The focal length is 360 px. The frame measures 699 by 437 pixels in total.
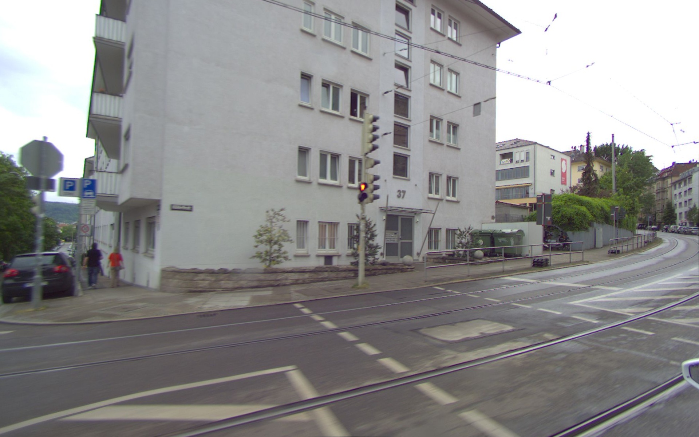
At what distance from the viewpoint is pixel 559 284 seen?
10.5m

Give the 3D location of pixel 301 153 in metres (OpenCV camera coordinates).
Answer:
(-1.99, -2.56, 14.05)

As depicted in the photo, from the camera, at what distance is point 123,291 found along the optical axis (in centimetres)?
1058

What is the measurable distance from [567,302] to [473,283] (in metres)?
3.23

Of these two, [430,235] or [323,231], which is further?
[430,235]

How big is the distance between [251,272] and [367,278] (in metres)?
3.63

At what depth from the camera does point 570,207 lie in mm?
25748

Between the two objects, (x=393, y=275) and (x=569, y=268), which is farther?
(x=569, y=268)

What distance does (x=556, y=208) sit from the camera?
26252 millimetres

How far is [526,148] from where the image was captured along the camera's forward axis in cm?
6552

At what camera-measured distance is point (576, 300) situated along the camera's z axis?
8.08 metres

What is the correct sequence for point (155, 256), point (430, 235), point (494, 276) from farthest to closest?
point (430, 235)
point (494, 276)
point (155, 256)

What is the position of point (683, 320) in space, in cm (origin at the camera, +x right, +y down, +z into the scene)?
(577, 166, 625)

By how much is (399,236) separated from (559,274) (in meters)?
6.66

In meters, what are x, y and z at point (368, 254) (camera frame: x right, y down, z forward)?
(0.73, 1.42, 15.80)

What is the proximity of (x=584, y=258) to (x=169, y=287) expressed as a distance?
19358mm

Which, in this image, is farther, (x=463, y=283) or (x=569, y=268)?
(x=569, y=268)

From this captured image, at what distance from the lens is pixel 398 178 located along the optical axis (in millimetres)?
16960

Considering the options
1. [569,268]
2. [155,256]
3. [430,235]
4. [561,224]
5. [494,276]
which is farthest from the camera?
[561,224]

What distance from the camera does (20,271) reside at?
10906 millimetres

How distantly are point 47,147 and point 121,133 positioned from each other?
166 inches

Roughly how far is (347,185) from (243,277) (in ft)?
21.0

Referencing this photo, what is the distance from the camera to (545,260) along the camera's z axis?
1707 cm
